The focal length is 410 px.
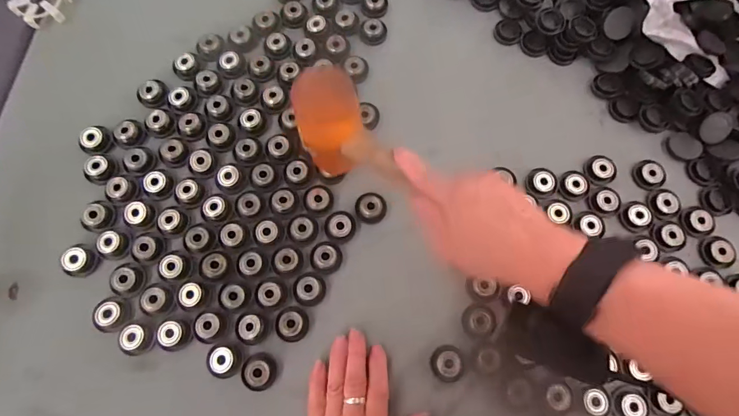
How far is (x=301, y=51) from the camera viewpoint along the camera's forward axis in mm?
461

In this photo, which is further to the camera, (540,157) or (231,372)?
(540,157)

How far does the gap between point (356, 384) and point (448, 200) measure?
184 millimetres

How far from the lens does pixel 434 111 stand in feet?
1.51

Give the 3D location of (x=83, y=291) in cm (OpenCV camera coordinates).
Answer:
(-28.9, 8.5, 41.2)

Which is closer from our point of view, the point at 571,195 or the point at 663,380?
the point at 663,380

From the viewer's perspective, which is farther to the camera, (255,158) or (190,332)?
(255,158)

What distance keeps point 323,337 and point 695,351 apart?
278mm

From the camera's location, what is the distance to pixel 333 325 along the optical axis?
38.8 centimetres

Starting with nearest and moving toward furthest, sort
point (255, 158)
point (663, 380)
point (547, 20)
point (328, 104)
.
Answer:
1. point (663, 380)
2. point (328, 104)
3. point (255, 158)
4. point (547, 20)

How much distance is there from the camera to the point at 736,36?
1.500ft

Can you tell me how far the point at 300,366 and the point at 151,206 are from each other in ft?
0.71

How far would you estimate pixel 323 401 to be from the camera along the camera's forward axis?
1.171 feet

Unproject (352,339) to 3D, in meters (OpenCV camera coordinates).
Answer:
(-0.015, 0.123, 0.381)

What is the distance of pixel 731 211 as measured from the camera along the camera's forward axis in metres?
0.42

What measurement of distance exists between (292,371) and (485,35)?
1.395 feet

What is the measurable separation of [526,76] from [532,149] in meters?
0.09

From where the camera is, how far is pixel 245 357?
376 millimetres

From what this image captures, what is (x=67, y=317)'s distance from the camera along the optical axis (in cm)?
40.1

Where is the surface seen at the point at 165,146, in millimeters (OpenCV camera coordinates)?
(-213, -65, 426)

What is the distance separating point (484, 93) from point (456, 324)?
258 mm

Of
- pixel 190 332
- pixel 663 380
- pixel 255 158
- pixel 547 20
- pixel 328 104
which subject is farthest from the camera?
pixel 547 20

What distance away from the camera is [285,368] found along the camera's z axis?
0.38m
